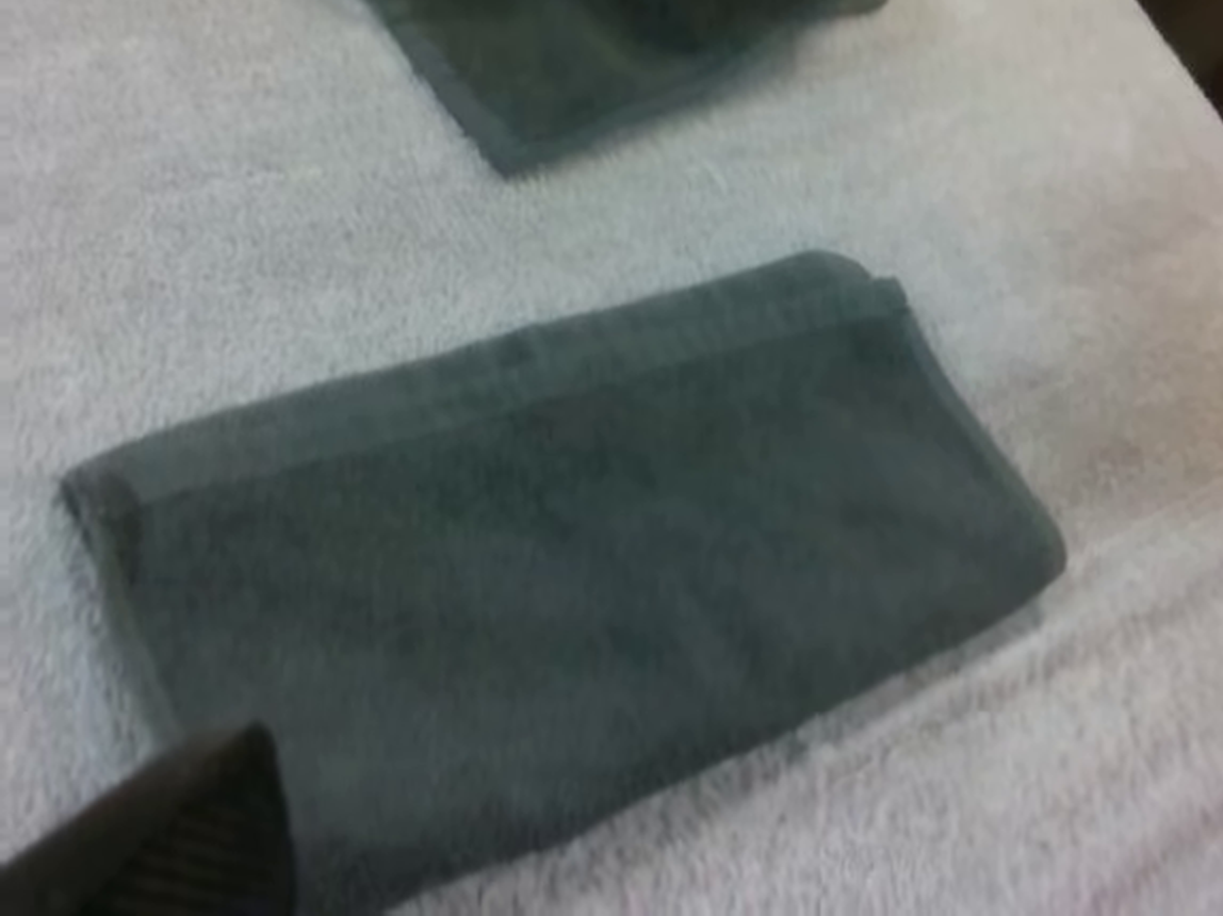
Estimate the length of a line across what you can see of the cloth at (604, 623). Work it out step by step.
Real span ~ 14.5 cm
Opposite edges: (496, 339), (666, 785)
Span in pixels = sqrt((666 - 496)**2 + (785 - 339)**2) = 477 px
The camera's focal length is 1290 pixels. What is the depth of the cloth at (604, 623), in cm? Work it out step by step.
Depth = focal length * real span / span in pixels = 1290 * 14.5 / 477 = 39.2 cm
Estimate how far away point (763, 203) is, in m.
0.485
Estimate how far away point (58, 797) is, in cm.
29.8
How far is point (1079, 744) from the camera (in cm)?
43.5
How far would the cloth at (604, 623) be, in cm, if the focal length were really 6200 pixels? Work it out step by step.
Depth = focal length * real span / span in pixels = 6200 * 14.5 / 477 = 188.5 cm
